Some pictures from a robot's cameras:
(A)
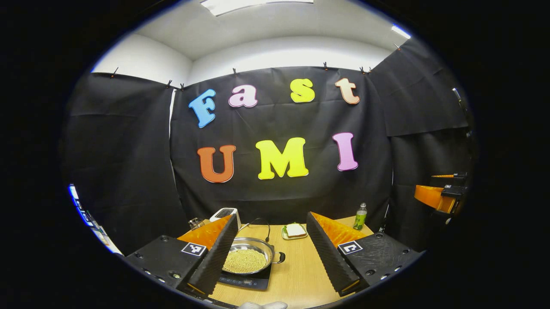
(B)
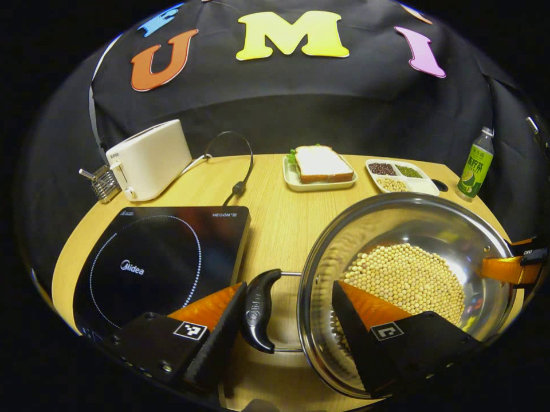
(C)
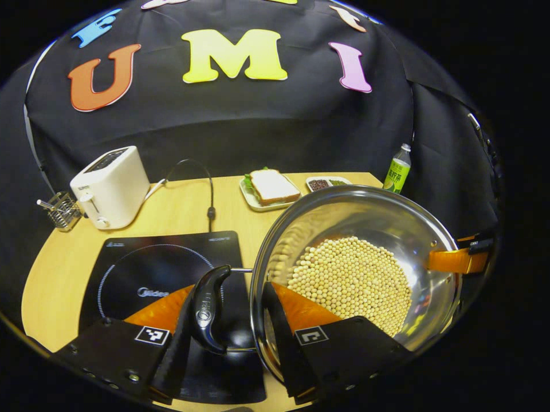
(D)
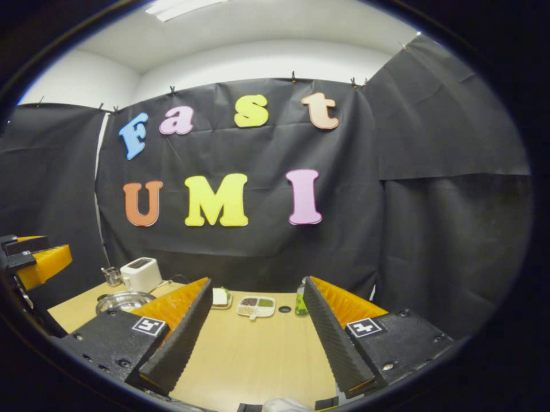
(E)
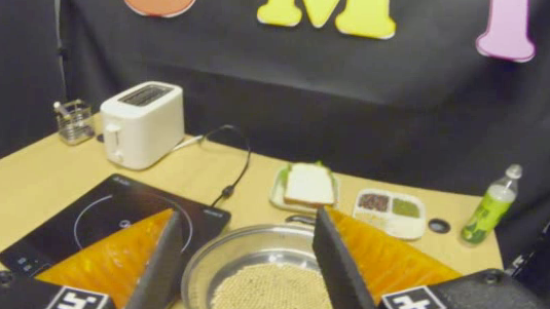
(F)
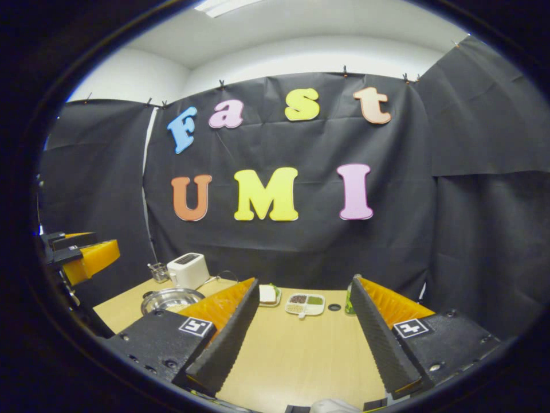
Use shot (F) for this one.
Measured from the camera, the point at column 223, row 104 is 42 inches away.
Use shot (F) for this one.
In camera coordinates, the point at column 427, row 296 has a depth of 24 inches.
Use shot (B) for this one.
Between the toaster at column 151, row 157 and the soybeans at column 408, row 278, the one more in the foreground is the soybeans.
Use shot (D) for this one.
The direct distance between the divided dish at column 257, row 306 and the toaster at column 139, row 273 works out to 23 inches.
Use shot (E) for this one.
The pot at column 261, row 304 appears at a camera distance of 19 inches.
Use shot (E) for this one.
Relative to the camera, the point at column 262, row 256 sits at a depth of 22 inches.
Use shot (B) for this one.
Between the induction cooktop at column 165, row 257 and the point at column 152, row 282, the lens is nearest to the point at column 152, row 282.
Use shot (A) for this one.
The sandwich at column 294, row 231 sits 26 inches from the camera.
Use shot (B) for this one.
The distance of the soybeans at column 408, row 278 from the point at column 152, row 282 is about 11 inches.
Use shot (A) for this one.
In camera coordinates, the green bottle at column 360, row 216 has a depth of 21 inches.
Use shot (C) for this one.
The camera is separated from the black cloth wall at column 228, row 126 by 20 inches.
